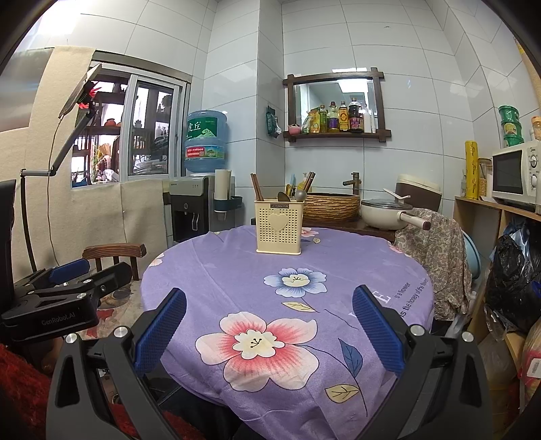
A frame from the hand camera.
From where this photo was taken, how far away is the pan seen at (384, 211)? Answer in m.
0.840 m

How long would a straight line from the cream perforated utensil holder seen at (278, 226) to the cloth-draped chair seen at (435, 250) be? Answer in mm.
774 mm

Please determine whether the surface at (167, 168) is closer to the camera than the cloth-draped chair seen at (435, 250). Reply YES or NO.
NO

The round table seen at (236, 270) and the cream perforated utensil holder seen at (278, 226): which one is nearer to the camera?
The round table

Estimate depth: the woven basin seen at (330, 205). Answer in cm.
101.0 cm

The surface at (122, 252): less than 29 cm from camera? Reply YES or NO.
NO

